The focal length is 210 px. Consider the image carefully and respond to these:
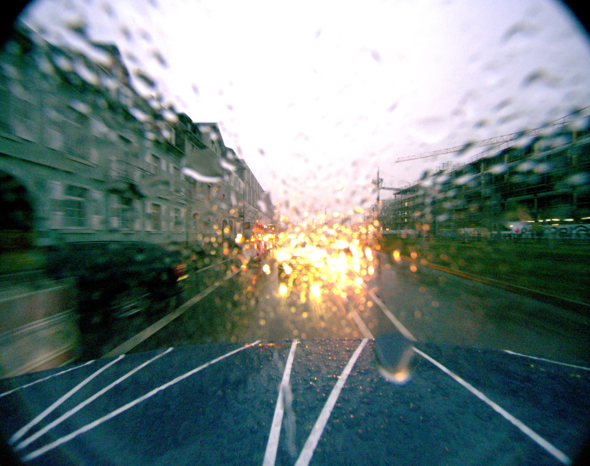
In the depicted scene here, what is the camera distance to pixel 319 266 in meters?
9.09

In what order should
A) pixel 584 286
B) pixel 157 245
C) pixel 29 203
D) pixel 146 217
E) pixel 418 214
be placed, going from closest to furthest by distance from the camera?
pixel 584 286, pixel 29 203, pixel 146 217, pixel 157 245, pixel 418 214

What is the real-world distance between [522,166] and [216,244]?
198 ft

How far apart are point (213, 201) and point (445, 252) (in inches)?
1019

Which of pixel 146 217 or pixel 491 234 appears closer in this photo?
pixel 146 217

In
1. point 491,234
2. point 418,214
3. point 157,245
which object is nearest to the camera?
point 157,245

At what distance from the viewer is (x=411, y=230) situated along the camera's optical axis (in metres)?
67.7

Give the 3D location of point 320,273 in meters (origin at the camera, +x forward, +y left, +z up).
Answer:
(8.97, -1.05, -1.66)

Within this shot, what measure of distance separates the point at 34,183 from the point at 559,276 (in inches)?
819

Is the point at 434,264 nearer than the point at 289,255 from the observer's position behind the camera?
No

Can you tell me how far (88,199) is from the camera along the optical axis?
10072 millimetres

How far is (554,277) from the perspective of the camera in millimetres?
7733

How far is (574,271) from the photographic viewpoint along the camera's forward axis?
9913mm

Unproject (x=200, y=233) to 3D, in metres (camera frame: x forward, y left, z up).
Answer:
(22.62, 10.41, 0.21)

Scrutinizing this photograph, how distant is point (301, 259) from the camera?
803 cm

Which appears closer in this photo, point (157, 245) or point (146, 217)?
point (146, 217)

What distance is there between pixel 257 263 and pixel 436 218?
78.2 metres

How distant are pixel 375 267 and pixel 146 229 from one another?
48.1 feet

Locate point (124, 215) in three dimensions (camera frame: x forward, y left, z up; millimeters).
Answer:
(12840, 10617, 1222)

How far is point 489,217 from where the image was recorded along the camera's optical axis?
50043mm

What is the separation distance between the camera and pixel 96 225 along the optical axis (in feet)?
34.2

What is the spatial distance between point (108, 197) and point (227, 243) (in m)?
21.1

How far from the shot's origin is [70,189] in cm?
938
